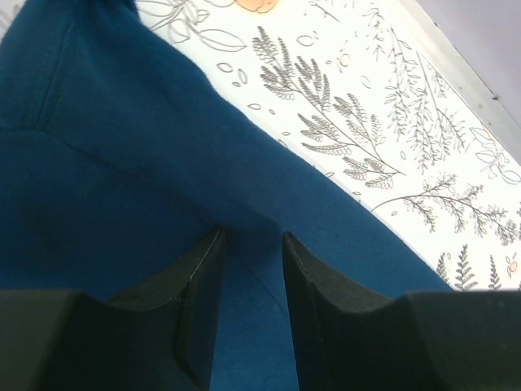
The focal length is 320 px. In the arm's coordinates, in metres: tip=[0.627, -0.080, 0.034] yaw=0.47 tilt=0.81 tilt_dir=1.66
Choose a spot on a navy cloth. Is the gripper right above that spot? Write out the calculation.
Navy cloth: at (127, 159)
Going straight down, the gripper lands at: (249, 236)
Offset right in the image ~ -0.052 m
Offset up in the image ~ 0.037 m
Image right, in the arm's axes = (cos(yaw), sin(yaw)) = (cos(0.47), sin(0.47)) = (0.892, 0.453)
Image up, in the arm's axes = (-sin(yaw), cos(yaw)) = (-0.453, 0.892)
Move = offset right * image right + offset up * image up = -0.052 * (0.892, 0.453) + 0.037 * (-0.453, 0.892) = (-0.063, 0.009) m
New position = tip + move = (0.627, -0.080) + (-0.063, 0.009) = (0.564, -0.071) m
Distance to move = sqrt((-0.063)**2 + 0.009**2) = 0.064 m
Lined up (within 0.02 m)? 0.064 >= 0.02, so no
